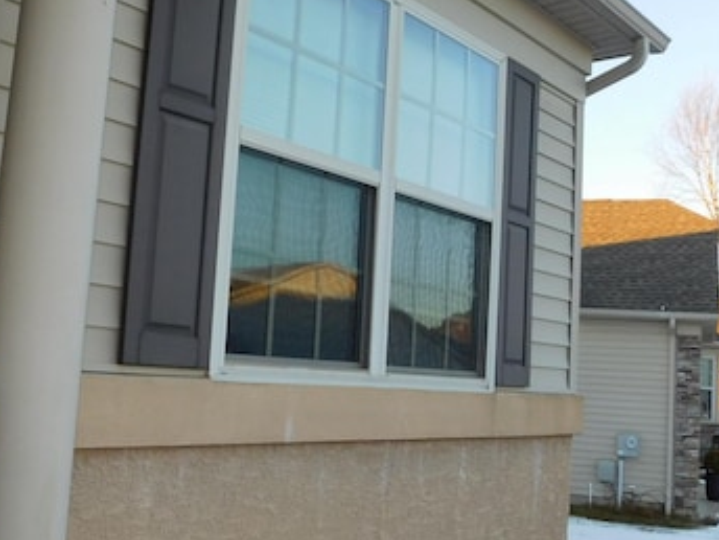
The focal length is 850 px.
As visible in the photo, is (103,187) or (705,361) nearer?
(103,187)

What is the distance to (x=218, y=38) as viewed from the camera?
3077mm

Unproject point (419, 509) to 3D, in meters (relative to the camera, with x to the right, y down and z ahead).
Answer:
(0.28, 1.12, 4.01)

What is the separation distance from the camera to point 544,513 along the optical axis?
4964mm

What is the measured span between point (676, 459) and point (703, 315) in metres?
2.19

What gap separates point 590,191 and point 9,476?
20896mm

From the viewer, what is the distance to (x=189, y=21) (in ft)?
9.80

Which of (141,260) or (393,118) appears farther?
(393,118)

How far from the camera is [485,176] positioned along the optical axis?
14.8ft

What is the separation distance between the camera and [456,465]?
426cm

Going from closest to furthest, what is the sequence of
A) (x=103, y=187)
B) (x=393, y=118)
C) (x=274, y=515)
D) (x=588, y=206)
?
(x=103, y=187)
(x=274, y=515)
(x=393, y=118)
(x=588, y=206)

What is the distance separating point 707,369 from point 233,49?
56.9 ft

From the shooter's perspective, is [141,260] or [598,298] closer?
[141,260]

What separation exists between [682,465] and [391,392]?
408 inches

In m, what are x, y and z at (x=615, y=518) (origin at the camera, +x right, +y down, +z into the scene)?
(3.68, 3.56, 12.38)

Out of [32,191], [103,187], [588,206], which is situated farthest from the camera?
[588,206]

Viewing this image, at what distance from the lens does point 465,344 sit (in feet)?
14.5

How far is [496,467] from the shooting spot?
14.9ft

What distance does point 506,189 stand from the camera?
461 cm

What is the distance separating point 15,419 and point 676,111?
23182 mm

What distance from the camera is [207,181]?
3.01 meters

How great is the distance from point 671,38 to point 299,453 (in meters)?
3.68

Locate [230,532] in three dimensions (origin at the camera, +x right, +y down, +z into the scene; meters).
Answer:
(-0.47, 0.96, 3.12)
